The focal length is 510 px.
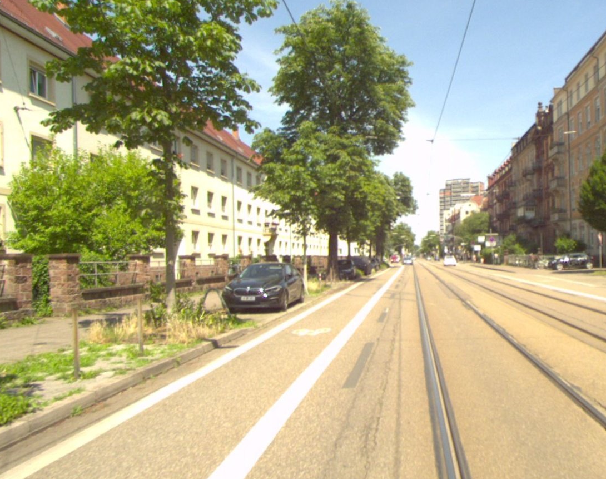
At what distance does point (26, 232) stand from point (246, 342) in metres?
14.0

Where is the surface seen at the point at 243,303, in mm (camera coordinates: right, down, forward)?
(-1445, 1823, 14870)

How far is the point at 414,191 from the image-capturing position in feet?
231

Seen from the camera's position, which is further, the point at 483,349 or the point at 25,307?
the point at 25,307

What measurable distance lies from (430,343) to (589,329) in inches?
161

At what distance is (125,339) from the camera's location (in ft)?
33.7

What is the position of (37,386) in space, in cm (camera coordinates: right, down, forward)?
(-338, 198, 759)

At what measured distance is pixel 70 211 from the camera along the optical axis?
19.5 m

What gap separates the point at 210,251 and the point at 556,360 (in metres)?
33.6

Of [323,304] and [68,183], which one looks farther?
[68,183]

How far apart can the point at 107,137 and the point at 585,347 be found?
418 inches

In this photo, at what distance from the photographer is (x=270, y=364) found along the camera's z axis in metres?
8.46

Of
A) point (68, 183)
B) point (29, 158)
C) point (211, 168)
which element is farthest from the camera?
point (211, 168)

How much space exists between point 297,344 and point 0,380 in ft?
15.2

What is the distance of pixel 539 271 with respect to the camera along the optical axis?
4159 centimetres

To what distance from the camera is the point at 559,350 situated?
27.1 ft

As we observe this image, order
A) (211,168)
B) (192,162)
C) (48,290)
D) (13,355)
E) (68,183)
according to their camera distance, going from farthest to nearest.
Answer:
1. (211,168)
2. (192,162)
3. (68,183)
4. (48,290)
5. (13,355)

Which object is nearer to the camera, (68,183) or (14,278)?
(14,278)

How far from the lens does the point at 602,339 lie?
9.29m

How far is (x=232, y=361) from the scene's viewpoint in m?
8.98

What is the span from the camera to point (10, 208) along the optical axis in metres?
21.3

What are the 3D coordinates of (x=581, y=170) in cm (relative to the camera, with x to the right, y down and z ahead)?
(2872, -717, 4739)

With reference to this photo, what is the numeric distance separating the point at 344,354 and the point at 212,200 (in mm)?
32486
